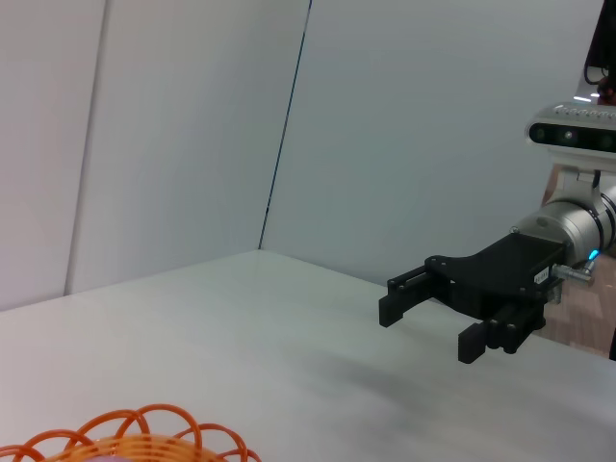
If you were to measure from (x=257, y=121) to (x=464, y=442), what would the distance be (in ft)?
1.64

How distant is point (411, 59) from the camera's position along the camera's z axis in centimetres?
80.3

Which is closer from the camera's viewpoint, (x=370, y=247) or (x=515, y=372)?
(x=515, y=372)

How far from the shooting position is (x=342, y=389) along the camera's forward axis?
1.628 ft

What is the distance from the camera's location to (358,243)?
865 millimetres

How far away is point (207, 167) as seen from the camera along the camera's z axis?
0.72 meters

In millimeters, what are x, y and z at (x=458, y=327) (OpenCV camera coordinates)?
(193, 116, 726)

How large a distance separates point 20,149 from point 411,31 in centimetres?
53.3

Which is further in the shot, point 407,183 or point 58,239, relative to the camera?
point 407,183

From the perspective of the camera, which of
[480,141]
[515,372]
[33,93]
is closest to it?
[33,93]

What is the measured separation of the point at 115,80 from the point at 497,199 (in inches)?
20.11

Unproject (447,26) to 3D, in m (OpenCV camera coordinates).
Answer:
(0.192, -0.275, 0.783)

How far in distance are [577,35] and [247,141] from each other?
17.24 inches

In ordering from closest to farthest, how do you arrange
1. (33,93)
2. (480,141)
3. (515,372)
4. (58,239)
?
(33,93) < (58,239) < (515,372) < (480,141)

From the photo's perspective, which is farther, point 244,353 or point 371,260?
point 371,260

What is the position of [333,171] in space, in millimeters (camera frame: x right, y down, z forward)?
(47, -92, 861)

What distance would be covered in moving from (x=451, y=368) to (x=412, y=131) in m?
0.36

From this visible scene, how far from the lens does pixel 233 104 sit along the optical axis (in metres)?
0.73

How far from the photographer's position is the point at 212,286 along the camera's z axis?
68.6cm

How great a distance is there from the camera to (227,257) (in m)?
0.82

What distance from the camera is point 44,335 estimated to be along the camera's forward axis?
0.48 meters

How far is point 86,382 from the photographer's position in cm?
42.4

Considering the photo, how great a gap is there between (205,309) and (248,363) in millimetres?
120
